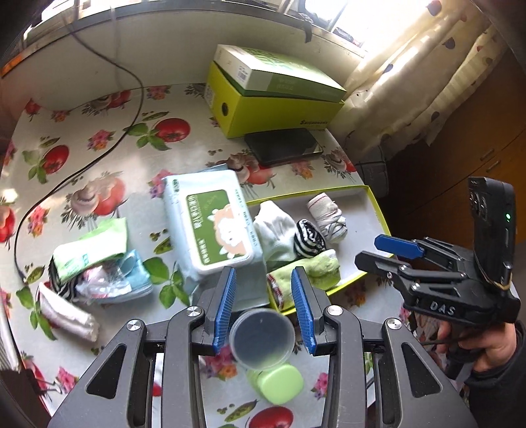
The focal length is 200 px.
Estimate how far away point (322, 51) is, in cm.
36.9
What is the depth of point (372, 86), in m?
0.357
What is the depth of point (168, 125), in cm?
31.5
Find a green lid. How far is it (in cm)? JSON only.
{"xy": [280, 384], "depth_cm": 16.4}
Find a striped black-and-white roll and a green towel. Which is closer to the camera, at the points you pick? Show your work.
Striped black-and-white roll: pixel (309, 243), depth ~ 26.0 cm
Green towel: pixel (105, 243), depth ~ 18.2 cm
Comparison: 18.2 < 26.0
Answer: green towel
